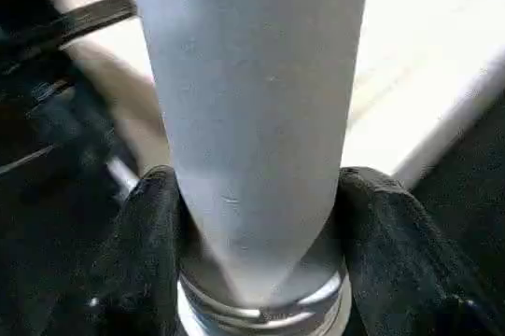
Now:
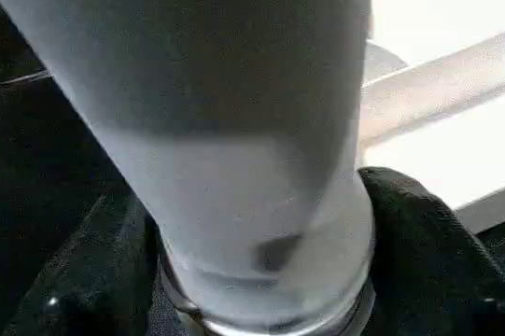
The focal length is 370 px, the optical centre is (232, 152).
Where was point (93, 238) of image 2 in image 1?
on the gripper
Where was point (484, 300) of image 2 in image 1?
on the gripper
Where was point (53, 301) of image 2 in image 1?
on the gripper
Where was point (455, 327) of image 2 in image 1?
on the gripper
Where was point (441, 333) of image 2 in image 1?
on the gripper
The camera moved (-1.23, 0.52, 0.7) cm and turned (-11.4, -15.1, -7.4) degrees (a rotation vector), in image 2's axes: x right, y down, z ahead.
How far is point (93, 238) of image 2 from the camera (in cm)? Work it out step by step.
Same point in image 1: it moves with the camera, so can't triangulate
Estimated depth ≈ 7.1 cm
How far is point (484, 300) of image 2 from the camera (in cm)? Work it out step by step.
Same point in image 1: it moves with the camera, so can't triangulate
Estimated depth ≈ 5.8 cm
